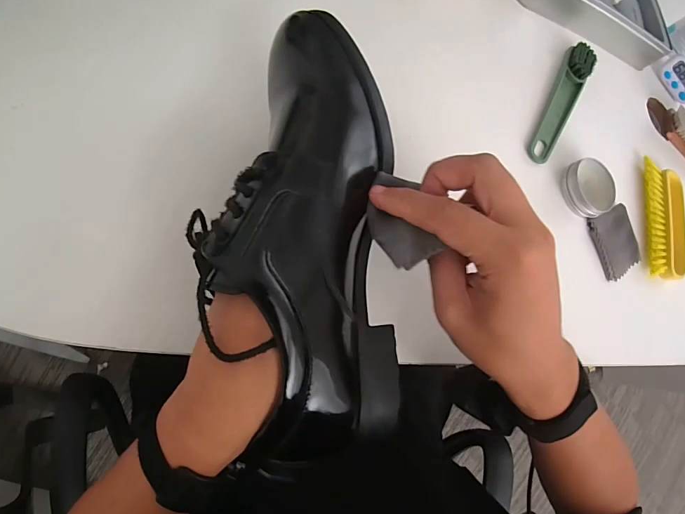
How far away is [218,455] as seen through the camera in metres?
0.21

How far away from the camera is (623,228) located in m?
0.38

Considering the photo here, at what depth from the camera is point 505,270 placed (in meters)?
0.19

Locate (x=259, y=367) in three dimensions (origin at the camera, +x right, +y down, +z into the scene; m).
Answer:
(-0.042, 0.055, 0.209)

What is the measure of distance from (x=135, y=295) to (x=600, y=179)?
16.96 inches

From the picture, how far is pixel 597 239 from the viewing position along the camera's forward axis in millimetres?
378

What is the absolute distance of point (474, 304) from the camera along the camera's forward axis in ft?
0.72

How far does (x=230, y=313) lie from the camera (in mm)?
227

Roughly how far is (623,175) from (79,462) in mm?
675

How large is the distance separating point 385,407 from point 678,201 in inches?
17.26

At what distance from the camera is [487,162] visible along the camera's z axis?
0.21 metres

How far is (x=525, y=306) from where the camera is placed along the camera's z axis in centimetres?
20.0

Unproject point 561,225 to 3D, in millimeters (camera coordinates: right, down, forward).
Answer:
(213, -37, 382)

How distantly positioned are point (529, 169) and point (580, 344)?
17.5 cm

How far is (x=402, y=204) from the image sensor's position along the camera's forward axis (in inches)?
8.83

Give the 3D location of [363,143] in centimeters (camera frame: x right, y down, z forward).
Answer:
(1.2, -6.5, 23.9)

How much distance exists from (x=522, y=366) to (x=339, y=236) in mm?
124
